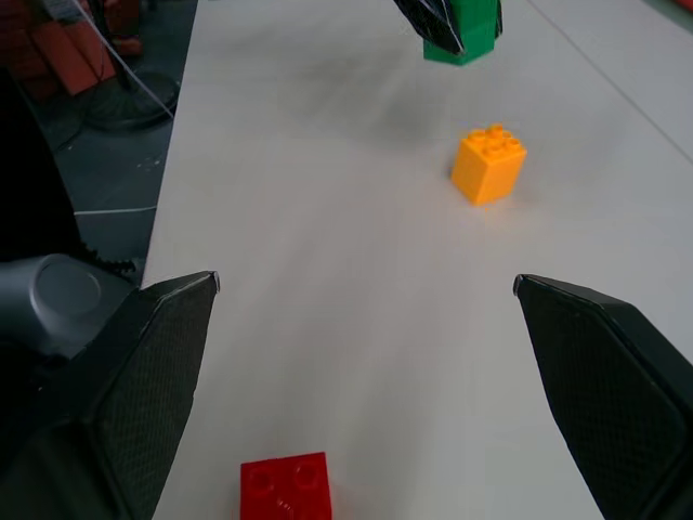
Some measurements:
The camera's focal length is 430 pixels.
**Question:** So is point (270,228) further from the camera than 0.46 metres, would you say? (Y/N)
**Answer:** N

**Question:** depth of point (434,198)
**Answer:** Point (434,198) sits 28.5 centimetres from the camera.

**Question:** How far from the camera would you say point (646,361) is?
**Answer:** From the lens, point (646,361) is about 6.1 centimetres away.

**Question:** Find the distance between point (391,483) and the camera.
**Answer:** The distance from the camera to point (391,483) is 17.6 centimetres.

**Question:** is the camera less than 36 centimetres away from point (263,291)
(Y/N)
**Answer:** Y

